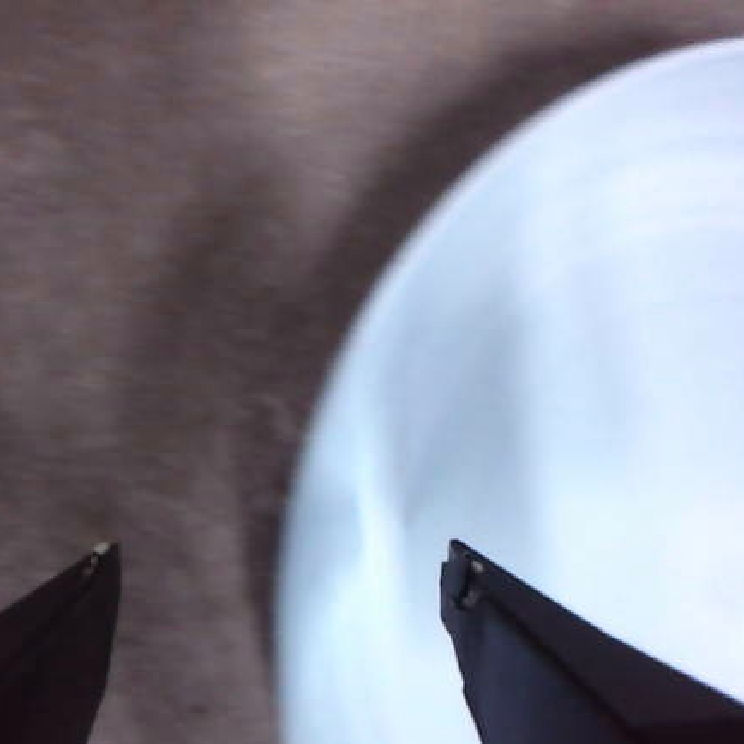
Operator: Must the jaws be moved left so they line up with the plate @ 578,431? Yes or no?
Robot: no
